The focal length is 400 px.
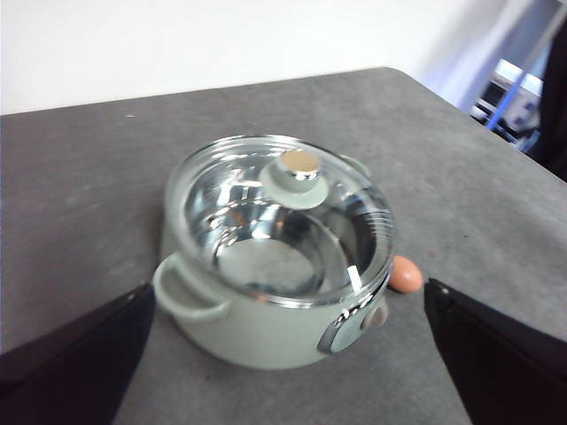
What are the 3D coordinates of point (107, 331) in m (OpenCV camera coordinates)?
(-0.046, 0.030, 0.101)

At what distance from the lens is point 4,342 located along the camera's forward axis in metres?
0.390

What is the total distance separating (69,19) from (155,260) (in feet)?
1.251

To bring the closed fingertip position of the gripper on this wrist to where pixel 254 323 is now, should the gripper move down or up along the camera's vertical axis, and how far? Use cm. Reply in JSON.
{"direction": "down", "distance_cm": 6.8}

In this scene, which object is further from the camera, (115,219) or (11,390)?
(115,219)

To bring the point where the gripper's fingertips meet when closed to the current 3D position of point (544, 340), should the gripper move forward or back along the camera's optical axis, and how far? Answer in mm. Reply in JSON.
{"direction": "back", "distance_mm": 43}

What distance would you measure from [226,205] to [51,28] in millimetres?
384

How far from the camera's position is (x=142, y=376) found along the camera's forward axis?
39.6 centimetres

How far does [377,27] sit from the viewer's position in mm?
980

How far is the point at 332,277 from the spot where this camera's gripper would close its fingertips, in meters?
0.357

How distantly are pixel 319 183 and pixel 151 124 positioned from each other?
1.370 ft

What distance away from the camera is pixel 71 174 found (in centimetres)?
56.5

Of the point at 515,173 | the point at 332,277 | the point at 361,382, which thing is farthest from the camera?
the point at 515,173

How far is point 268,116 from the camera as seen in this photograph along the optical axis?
2.600 feet

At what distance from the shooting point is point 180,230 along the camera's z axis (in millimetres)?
358

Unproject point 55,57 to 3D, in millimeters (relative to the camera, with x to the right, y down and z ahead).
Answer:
(-353, -235, 608)

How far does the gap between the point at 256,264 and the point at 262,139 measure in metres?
0.153

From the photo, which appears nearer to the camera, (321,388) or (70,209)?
(321,388)

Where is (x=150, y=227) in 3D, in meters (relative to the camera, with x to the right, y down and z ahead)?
(-0.184, 0.020, 0.529)

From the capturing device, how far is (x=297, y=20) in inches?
32.47

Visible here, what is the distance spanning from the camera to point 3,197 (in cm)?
51.2

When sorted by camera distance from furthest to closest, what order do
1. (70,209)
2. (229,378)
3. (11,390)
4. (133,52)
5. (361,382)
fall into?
1. (133,52)
2. (70,209)
3. (361,382)
4. (229,378)
5. (11,390)

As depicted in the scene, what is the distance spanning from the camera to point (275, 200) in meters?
0.374

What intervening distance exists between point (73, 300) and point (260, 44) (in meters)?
0.602

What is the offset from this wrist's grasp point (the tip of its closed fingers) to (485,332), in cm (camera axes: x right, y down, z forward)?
(4.8, 0.2, -3.4)

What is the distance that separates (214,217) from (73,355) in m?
0.374

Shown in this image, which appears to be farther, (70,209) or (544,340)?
(70,209)
